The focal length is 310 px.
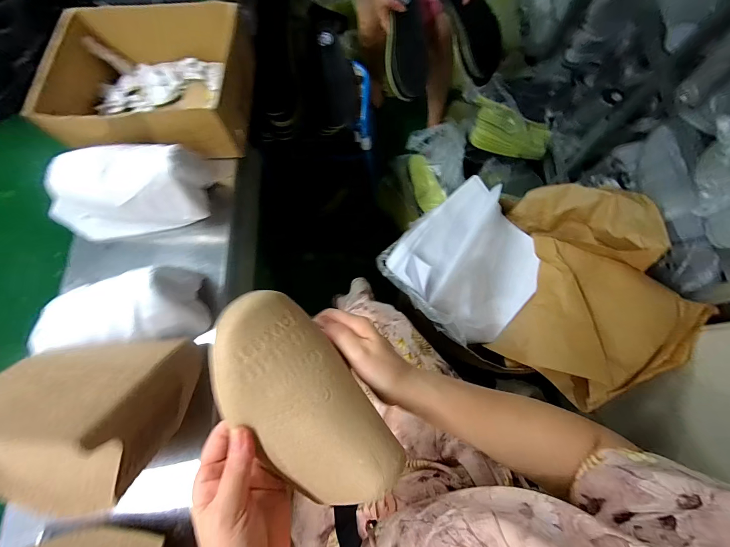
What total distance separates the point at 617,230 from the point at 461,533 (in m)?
0.689

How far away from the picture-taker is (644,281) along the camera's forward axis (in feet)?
2.130

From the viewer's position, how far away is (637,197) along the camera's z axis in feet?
2.094

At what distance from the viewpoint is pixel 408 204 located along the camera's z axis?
3.814 feet

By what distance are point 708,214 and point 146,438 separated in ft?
3.114

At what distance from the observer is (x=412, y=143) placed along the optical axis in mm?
1192

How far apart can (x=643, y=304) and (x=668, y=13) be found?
676 millimetres

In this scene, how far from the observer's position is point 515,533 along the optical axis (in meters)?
0.218

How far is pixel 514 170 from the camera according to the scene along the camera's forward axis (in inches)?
47.10

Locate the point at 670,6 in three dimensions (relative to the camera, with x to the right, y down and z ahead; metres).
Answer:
(0.698, -0.611, 0.704)

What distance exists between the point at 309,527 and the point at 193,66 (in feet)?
2.541

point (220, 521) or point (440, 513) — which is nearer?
point (220, 521)

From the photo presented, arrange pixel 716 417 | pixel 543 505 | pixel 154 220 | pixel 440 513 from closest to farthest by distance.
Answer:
pixel 543 505
pixel 440 513
pixel 154 220
pixel 716 417

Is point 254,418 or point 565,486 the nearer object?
point 254,418

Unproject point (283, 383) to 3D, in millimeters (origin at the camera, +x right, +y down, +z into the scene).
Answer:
(-67, 90, 250)

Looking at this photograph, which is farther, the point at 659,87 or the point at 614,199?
the point at 659,87

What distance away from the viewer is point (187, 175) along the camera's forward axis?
40.2 cm

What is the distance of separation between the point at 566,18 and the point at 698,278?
96.1 cm

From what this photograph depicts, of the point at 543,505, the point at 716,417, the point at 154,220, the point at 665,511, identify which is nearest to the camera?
the point at 665,511

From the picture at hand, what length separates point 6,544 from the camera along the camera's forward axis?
13.70 inches

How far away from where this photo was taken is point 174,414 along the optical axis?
1.111ft

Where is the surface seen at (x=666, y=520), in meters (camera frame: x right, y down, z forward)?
(0.198, 0.162, 0.202)

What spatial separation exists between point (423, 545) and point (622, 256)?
2.301ft
